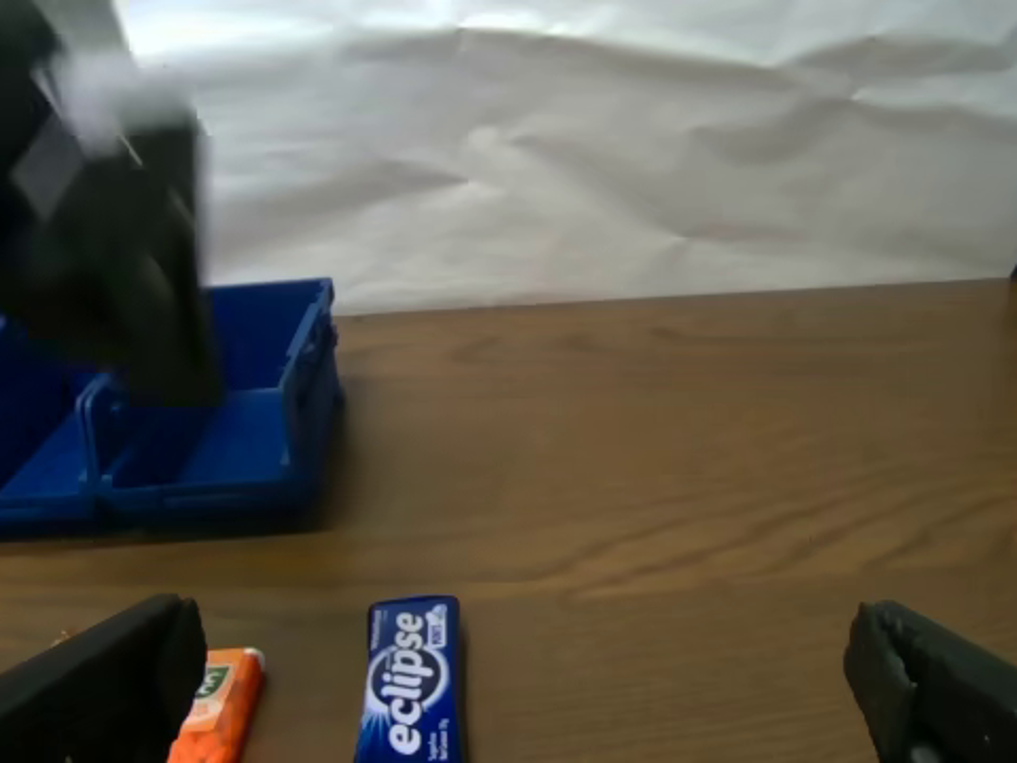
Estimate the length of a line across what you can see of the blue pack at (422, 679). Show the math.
Real size: about 3.6 cm
Endpoints: (367, 679), (462, 679)
Size in pixels = 462 - 367 = 95 px
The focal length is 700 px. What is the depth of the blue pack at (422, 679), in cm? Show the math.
Depth = focal length * real size / size in pixels = 700 * 3.6 / 95 = 26.5 cm
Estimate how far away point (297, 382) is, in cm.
37.2
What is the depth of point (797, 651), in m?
0.294
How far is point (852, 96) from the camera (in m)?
0.552
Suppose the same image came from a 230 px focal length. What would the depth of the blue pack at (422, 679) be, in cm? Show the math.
Depth = focal length * real size / size in pixels = 230 * 3.6 / 95 = 8.7 cm
